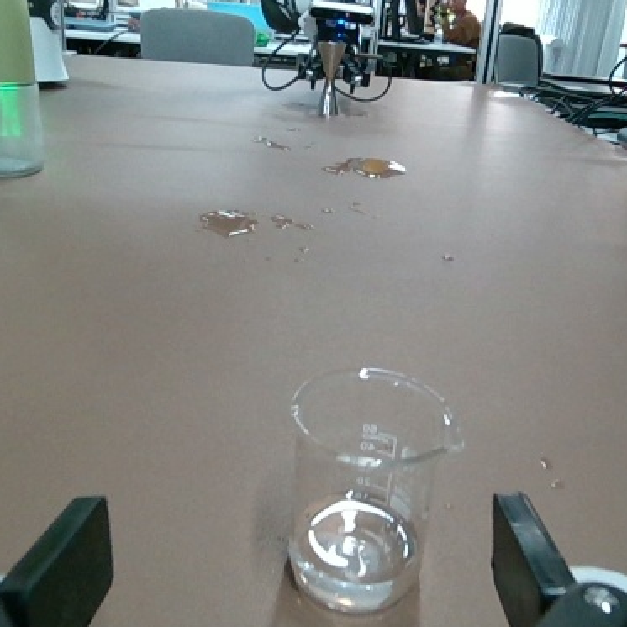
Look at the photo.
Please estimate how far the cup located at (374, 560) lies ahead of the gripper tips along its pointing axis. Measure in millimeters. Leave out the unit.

41

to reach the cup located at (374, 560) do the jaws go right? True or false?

True.

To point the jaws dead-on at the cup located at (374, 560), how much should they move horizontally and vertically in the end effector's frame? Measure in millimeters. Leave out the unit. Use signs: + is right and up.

(20, -41)

